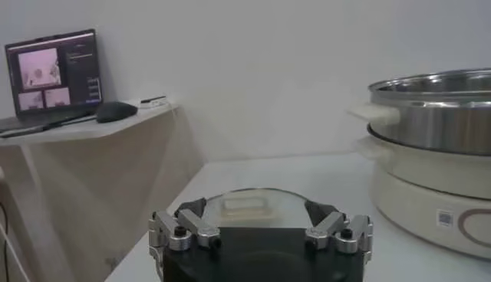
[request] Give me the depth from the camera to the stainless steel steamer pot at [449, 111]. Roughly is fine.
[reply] 29 cm.
